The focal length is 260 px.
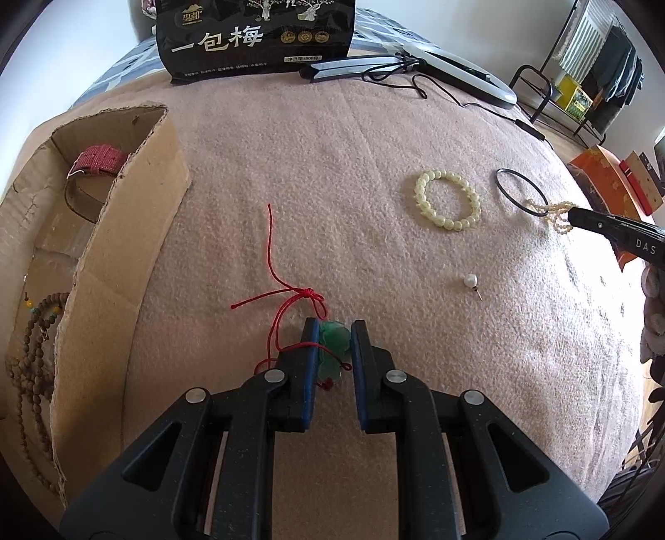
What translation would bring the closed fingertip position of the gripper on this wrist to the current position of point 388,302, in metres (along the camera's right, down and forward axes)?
(0.031, -0.012, 0.007)

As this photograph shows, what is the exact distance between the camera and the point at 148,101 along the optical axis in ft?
0.680

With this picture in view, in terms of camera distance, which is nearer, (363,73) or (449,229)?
(449,229)

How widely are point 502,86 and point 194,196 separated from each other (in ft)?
1.997

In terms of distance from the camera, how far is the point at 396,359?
123mm

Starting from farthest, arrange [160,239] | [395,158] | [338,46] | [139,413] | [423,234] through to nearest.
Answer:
[338,46]
[395,158]
[423,234]
[160,239]
[139,413]

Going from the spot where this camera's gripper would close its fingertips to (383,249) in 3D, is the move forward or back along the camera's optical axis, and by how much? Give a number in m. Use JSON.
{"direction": "forward", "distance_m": 0.021}

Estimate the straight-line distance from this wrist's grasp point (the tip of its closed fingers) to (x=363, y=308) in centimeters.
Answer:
1.9

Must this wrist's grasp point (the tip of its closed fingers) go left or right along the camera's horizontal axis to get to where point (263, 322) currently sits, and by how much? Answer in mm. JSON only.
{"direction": "left", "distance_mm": 35}

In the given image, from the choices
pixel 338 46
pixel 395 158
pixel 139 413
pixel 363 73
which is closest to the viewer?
pixel 139 413

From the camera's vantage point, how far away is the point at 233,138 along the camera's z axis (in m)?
0.182

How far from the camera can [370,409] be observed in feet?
0.226

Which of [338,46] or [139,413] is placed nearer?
[139,413]

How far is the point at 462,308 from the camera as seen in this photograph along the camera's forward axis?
14.1 cm

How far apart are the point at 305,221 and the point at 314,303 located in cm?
5.1

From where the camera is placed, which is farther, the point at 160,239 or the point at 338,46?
the point at 338,46

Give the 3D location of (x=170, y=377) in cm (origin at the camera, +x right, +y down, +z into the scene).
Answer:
(-8.3, 5.9, 10.2)

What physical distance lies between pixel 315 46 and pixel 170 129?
0.753ft

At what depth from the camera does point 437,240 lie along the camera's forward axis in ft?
0.530

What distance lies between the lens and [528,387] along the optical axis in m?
0.120

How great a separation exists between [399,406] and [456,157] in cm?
22.7

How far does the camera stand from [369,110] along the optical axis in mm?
227

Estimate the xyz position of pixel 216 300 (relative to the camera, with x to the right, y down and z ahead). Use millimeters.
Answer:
(-61, 21, 124)

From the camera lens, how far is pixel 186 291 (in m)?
0.124

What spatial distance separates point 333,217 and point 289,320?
0.069 meters

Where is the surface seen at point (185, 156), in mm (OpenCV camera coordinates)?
(-119, -84, 168)

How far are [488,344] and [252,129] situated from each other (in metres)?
0.239
